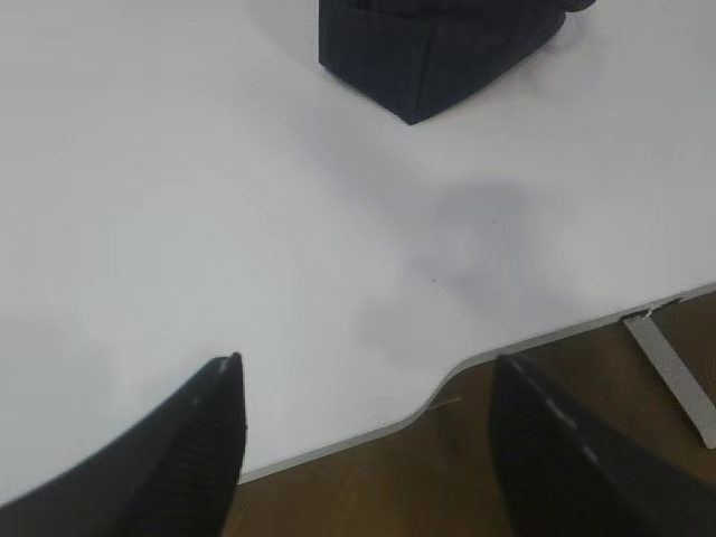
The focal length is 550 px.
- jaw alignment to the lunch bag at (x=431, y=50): Right 0.05 m / up 0.06 m.
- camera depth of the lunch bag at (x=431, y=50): 0.44 m.
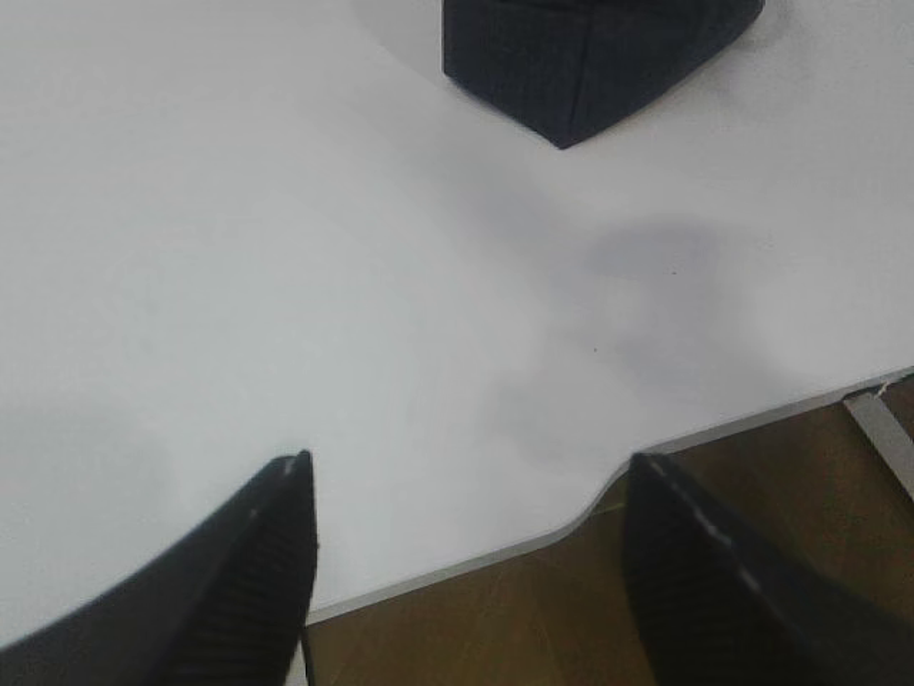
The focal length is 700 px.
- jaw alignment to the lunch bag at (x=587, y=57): Right 0.08 m / up 0.07 m.
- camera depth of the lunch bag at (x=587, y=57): 0.43 m.
